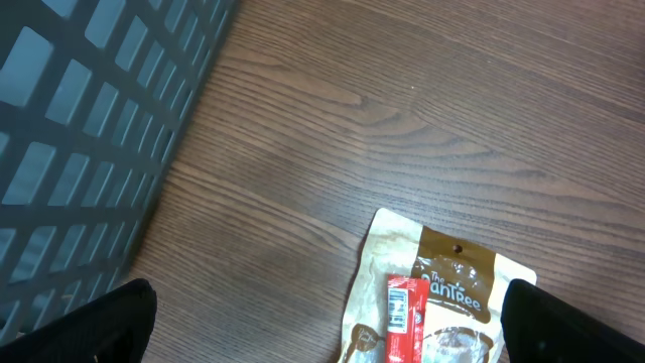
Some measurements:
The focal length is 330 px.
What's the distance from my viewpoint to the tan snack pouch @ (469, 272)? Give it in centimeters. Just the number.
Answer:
27.7
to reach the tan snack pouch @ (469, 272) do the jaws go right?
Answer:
yes
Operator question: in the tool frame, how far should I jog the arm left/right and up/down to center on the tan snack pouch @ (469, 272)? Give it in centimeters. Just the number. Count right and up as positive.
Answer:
[12.4, -11.8]
